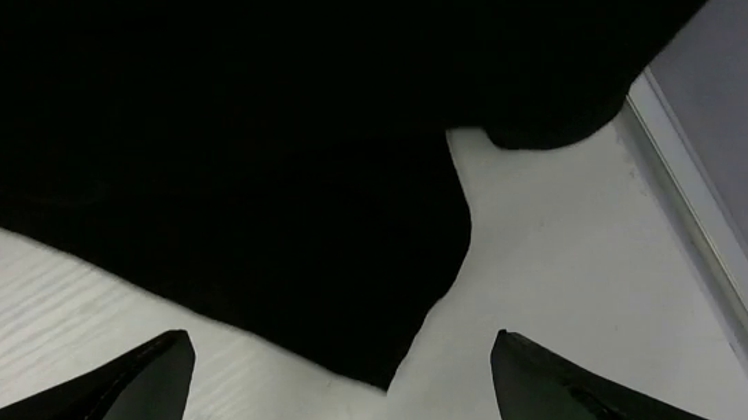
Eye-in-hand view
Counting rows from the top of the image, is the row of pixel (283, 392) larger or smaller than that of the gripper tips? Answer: larger
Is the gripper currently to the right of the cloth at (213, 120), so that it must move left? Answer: yes
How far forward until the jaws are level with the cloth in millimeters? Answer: around 70 mm
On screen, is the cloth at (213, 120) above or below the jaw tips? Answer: above
